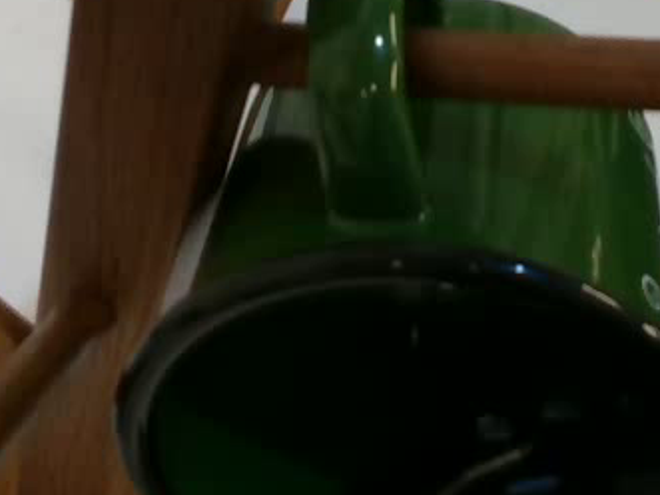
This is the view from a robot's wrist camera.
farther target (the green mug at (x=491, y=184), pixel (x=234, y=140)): Pixel (x=234, y=140).
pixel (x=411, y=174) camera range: 0.140m.
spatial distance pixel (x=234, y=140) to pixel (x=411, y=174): 0.062m.
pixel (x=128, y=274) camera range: 0.219m.
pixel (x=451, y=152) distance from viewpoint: 0.153m.
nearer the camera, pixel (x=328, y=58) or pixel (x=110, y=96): Pixel (x=328, y=58).
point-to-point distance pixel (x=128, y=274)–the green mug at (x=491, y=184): 0.089m.
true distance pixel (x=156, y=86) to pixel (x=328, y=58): 0.047m.
